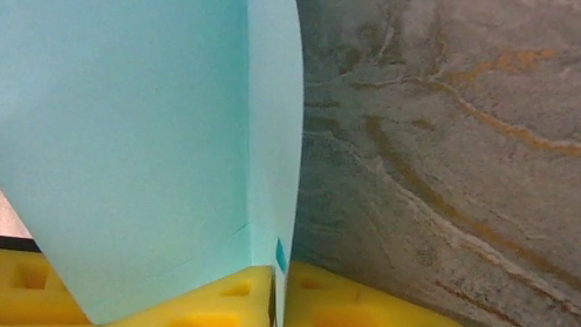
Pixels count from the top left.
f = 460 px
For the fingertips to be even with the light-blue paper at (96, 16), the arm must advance 16 millimeters.
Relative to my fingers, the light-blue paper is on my left.
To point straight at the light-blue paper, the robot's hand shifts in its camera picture up.
